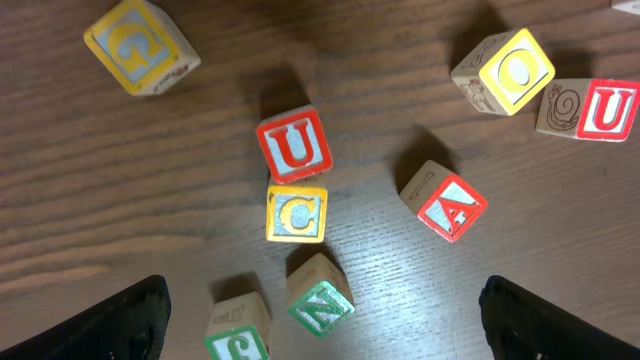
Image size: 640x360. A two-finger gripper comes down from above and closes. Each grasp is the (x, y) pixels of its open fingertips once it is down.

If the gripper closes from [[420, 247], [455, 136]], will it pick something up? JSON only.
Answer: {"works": true}

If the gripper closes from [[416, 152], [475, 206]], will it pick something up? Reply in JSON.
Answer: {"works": true}

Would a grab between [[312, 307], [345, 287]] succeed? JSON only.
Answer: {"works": false, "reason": "too_narrow"}

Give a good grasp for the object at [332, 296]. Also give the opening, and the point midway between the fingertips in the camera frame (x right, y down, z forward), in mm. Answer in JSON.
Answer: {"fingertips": [[283, 319], [348, 244]], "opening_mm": 66, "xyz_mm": [-4, 64, 202]}

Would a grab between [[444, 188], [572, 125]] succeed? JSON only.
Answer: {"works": false, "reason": "misses"}

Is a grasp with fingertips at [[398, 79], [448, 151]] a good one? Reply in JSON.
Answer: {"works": false, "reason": "misses"}

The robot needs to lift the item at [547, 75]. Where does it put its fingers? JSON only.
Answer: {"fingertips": [[420, 106], [558, 38]]}

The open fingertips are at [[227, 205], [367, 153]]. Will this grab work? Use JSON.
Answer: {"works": true}

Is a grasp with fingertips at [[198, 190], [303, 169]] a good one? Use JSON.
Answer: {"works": false, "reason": "finger_hits_object"}

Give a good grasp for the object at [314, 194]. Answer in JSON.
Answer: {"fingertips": [[248, 172], [348, 165]]}

